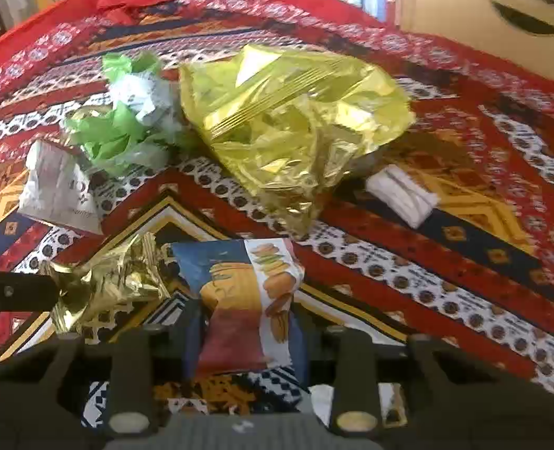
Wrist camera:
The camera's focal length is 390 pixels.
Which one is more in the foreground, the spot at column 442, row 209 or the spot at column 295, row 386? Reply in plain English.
Between the spot at column 442, row 209 and the spot at column 295, row 386, the one that comes first in depth is the spot at column 295, row 386.
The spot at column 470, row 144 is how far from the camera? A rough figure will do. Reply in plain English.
The depth of the spot at column 470, row 144 is 11 inches.
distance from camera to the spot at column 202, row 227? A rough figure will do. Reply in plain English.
The distance between the lens and the spot at column 202, row 227 is 10 inches.
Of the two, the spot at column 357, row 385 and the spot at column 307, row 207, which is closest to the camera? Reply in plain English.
Of the two, the spot at column 357, row 385 and the spot at column 307, row 207, the one nearest the camera is the spot at column 357, row 385.
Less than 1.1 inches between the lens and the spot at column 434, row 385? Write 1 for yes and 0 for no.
0
